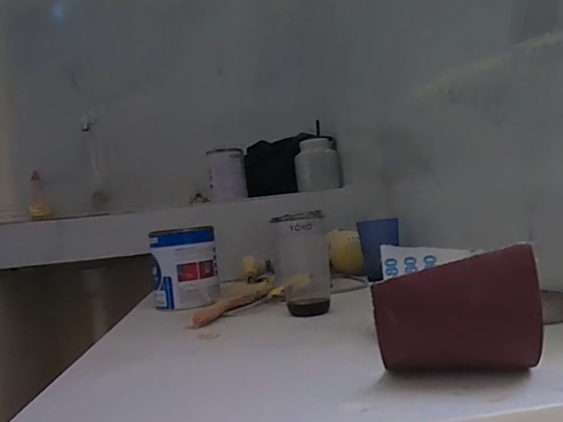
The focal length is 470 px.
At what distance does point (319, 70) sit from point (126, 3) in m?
0.58

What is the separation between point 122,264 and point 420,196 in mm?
716

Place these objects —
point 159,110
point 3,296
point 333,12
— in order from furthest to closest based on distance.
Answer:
point 159,110 → point 333,12 → point 3,296

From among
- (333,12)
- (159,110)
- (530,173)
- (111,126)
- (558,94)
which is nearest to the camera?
(558,94)

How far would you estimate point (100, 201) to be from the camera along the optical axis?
1.43m

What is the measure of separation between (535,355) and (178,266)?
52.6 cm

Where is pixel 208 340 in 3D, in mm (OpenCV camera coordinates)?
(-82, 144, 523)

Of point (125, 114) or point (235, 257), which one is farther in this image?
point (125, 114)

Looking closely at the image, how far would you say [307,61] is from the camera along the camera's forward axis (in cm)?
122.4

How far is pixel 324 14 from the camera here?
1.18 meters

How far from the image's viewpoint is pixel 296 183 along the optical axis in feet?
3.97

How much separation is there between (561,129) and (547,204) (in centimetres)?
7.8

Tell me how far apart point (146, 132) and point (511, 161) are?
1.24 metres

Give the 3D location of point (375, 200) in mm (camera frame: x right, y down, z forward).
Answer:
(197, -22, 991)

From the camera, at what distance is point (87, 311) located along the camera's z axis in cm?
112.9

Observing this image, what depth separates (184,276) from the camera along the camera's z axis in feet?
2.36

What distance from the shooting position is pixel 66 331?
1111 mm

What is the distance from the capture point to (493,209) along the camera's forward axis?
0.58 metres

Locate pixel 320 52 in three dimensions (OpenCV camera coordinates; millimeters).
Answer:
(100, -405, 1207)

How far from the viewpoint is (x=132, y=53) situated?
1.39 metres

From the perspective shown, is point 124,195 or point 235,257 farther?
point 124,195

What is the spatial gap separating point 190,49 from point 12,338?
1006mm

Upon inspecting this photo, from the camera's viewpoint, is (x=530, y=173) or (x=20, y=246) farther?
(x=20, y=246)
